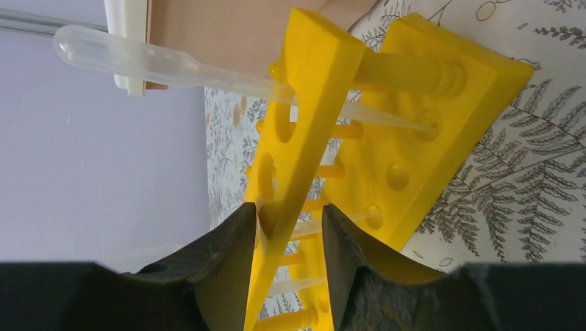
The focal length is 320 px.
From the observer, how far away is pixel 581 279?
0.033 m

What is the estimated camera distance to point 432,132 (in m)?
0.149

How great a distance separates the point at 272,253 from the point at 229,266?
0.186 feet

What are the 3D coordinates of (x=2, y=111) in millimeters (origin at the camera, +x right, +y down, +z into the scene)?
(-555, -104, 599)

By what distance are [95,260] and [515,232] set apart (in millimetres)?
720

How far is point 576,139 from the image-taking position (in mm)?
115

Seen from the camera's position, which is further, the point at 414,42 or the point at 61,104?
the point at 61,104

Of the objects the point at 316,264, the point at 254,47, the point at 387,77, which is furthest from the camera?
the point at 316,264

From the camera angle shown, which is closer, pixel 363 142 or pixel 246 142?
pixel 363 142

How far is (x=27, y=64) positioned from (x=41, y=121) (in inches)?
4.62

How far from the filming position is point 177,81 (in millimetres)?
105

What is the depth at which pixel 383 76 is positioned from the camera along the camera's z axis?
0.115 m

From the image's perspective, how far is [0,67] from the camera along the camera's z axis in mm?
606

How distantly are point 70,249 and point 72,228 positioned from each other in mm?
42

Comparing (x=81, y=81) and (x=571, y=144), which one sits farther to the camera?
(x=81, y=81)

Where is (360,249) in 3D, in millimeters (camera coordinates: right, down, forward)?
(19, 24, 89)

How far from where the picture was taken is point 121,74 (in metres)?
0.098

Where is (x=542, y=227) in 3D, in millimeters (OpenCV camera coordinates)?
(98, 25, 124)

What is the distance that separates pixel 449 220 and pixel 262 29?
0.157 metres

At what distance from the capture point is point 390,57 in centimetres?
11.5

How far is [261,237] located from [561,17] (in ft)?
0.479

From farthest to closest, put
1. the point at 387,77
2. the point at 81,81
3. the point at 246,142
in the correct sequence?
the point at 81,81 > the point at 246,142 > the point at 387,77

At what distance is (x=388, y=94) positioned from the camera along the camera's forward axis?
17.4cm
